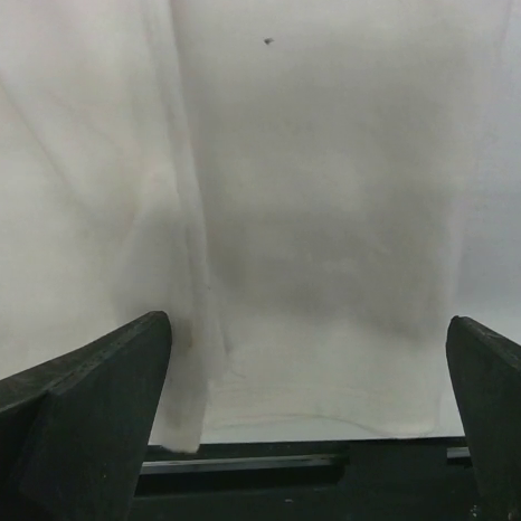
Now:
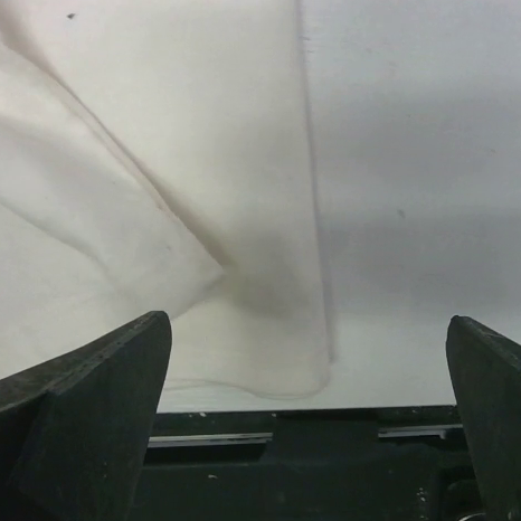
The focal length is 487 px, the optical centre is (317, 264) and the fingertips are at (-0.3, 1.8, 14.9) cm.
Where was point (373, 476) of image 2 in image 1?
[436, 495]
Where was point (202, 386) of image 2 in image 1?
[309, 420]
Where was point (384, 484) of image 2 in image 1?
[443, 502]
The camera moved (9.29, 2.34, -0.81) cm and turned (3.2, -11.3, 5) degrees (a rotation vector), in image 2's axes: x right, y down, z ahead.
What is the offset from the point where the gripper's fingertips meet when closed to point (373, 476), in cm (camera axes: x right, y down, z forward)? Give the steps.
Same point in image 1: (436, 495)
Lens distortion: small
Without the rotation = (436, 495) rotated by (-3.2, 11.3, -5) degrees = (574, 532)
Parallax in x = 574 − 373 = 201 px
Pixels from centre = 574 − 317 = 257 px
Depth = (focal length × move right − pixels from centre × move ahead) / parallax = (487 × 9.29 − 257 × (-0.81)) / 201 = (4524.23 − (-208.17)) / 201 = 4732.4 / 201 = 23.5 cm
Right of the camera = (x − centre x) × depth / focal length = (373 − 317) × 23.5 / 487 = 2.7 cm
Down from the camera = (y − centre y) × depth / focal length = (476 − 264) × 23.5 / 487 = 10.2 cm
Offset = (right, down, depth) − fingertips = (2.7, 10.2, 23.5) − (-0.3, 1.8, 14.9) = (3.0, 8.4, 8.6) cm
If I closed now, would that point be between the fingertips? no
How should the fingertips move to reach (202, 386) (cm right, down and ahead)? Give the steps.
Same point in image 1: (309, 420)
Lens distortion: small
Without the rotation = (309, 420) rotated by (-3.2, 11.3, -5) degrees = (422, 450)
Parallax in x = 422 − 202 = 220 px
Pixels from centre = 422 − 317 = 105 px
Depth = (focal length × move right − pixels from centre × move ahead) / parallax = (487 × 9.29 − 105 × (-0.81)) / 220 = (4524.23 − (-85.05)) / 220 = 4609.28 / 220 = 21.0 cm
Right of the camera = (x − centre x) × depth / focal length = (202 − 317) × 21.0 / 487 = -5.0 cm
Down from the camera = (y − centre y) × depth / focal length = (386 − 264) × 21.0 / 487 = 5.3 cm
Offset = (right, down, depth) − fingertips = (-5.0, 5.3, 21.0) − (-0.3, 1.8, 14.9) = (-4.7, 3.5, 6.1) cm
If I closed now, would that point be between the fingertips? no
